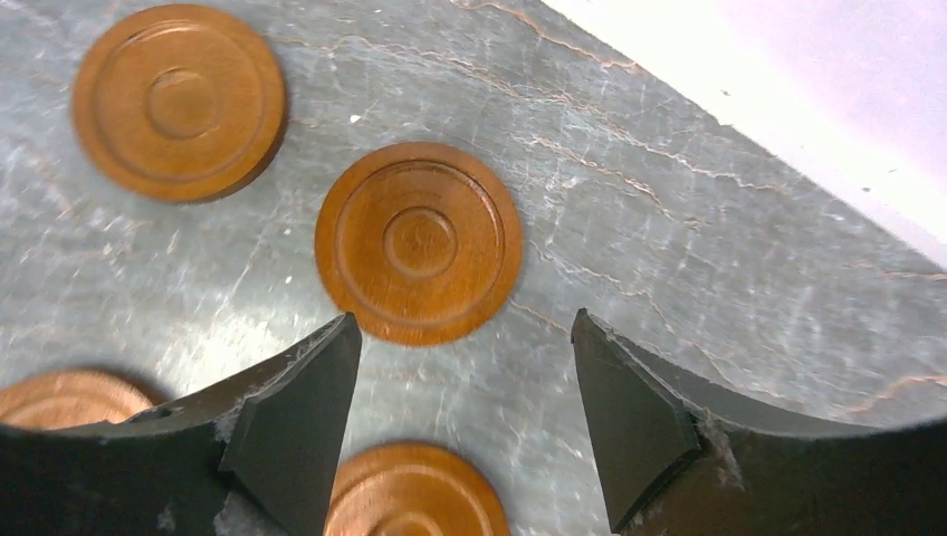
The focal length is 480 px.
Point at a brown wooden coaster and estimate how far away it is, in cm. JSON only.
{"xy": [179, 92], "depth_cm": 26.0}
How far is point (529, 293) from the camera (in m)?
0.267
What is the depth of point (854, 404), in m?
0.272
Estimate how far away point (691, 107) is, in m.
0.285
